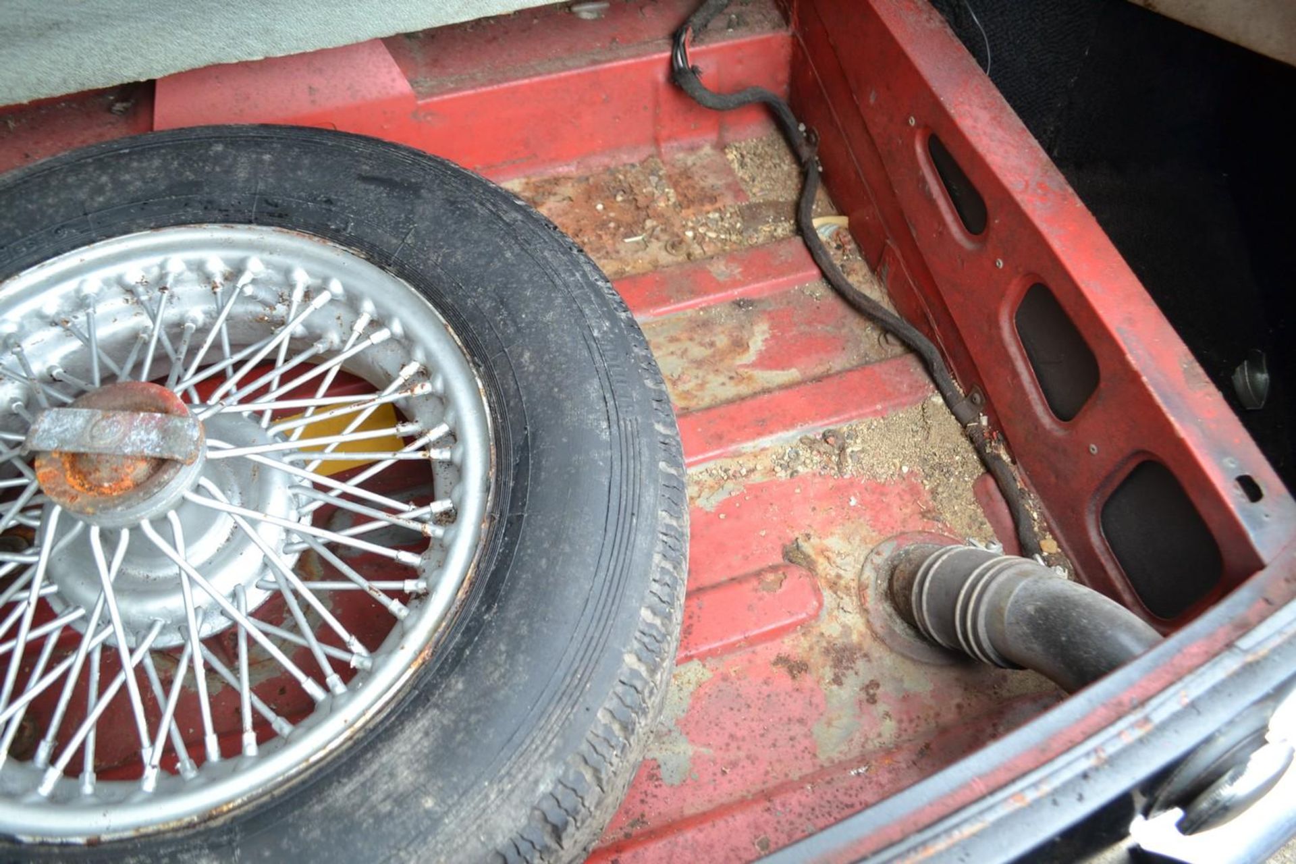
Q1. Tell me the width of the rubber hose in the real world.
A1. 7.4cm

